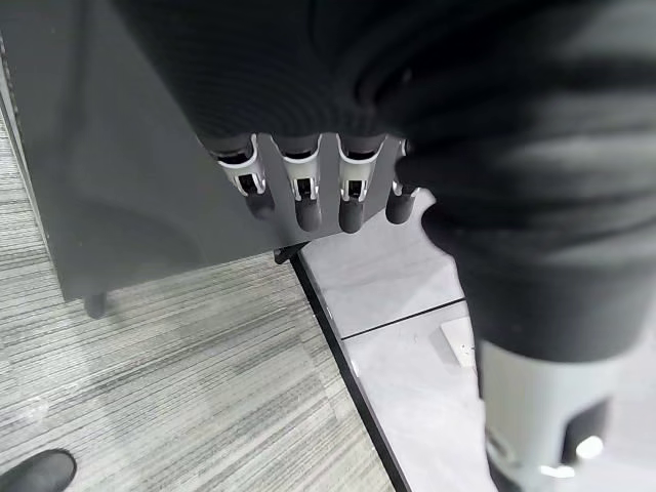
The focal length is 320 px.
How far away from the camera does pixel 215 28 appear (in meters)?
0.062

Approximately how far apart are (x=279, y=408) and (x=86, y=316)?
1.321 ft

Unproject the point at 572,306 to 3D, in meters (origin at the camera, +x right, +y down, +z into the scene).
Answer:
(0.045, 0.008, 0.061)

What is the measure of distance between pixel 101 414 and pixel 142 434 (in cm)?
7.3

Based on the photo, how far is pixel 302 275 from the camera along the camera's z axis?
828mm

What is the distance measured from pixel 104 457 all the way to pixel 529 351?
2.180 feet

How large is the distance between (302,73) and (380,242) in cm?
60.6

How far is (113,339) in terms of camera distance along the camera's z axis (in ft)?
1.837

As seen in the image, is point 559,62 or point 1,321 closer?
point 559,62

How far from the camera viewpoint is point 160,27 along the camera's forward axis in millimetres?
65

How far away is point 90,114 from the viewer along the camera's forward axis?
138 millimetres

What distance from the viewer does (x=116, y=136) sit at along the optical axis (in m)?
0.154

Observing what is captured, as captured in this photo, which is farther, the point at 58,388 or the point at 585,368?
the point at 58,388

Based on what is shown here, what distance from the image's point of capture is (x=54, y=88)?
0.393 feet

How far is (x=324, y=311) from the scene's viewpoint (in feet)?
2.712

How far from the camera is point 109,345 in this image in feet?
1.819

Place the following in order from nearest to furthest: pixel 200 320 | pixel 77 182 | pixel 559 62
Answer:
pixel 559 62 < pixel 77 182 < pixel 200 320

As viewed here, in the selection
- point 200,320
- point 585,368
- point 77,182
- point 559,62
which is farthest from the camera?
point 200,320

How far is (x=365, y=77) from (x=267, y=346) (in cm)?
70.8

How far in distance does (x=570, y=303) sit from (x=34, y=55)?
171mm

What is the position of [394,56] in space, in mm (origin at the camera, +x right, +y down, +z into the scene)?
(11, -38, 58)

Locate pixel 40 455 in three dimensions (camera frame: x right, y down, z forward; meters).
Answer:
(-0.430, 0.279, 0.463)

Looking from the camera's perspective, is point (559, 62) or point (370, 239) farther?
point (370, 239)
